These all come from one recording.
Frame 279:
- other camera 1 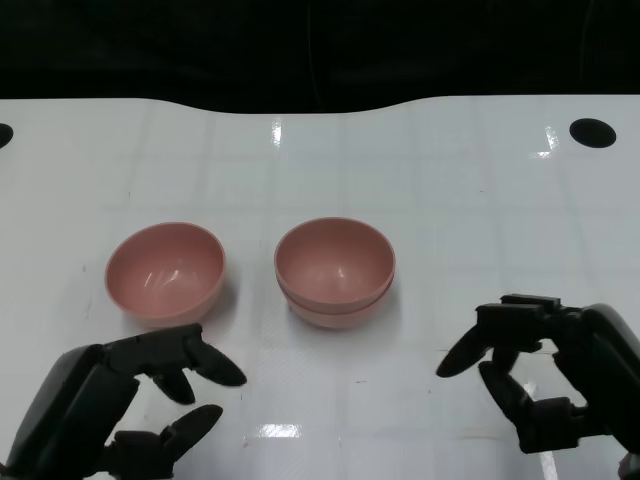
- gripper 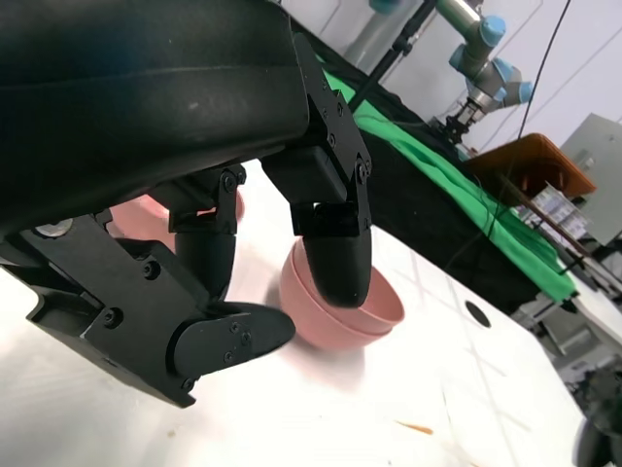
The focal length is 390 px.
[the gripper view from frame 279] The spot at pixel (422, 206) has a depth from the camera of 93.7 cm.
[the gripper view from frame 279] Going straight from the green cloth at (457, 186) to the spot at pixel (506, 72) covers 54.7 cm.
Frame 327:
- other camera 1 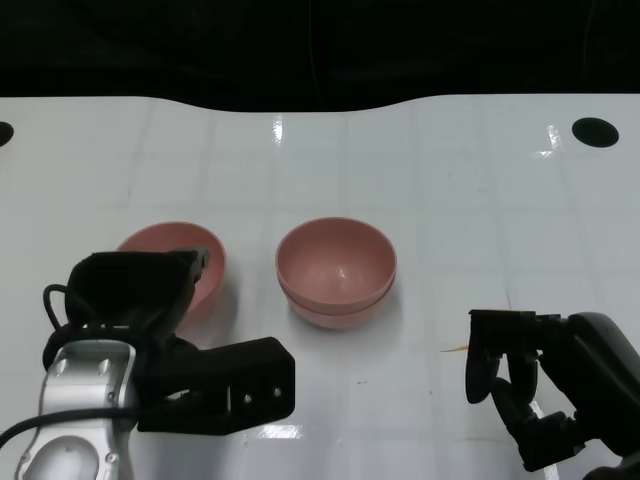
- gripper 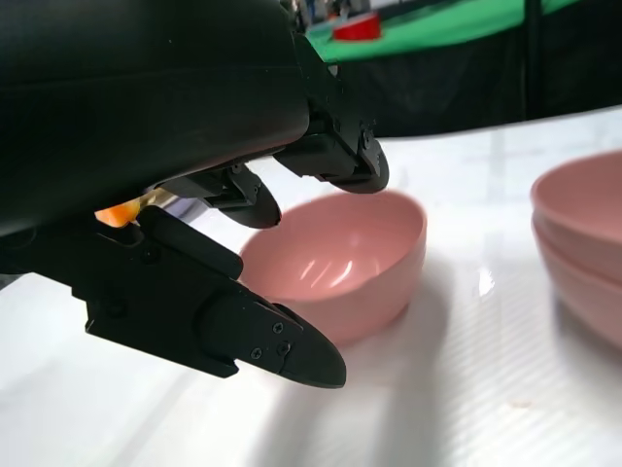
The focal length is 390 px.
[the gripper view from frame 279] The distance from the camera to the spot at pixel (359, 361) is 37.4 cm.
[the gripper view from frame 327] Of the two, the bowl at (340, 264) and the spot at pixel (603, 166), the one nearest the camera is the spot at pixel (603, 166).
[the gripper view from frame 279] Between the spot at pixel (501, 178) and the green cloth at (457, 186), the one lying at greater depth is the spot at pixel (501, 178).
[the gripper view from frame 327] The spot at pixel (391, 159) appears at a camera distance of 46.7 cm.
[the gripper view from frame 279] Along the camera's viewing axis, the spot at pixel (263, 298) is 35.9 cm out.
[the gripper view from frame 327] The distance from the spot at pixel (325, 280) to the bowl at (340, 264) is 1.6 cm.
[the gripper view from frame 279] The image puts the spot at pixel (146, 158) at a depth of 6.2 cm.
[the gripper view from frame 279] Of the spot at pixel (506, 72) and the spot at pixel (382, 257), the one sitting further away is the spot at pixel (506, 72).
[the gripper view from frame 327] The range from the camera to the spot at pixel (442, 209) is 33.0 cm.
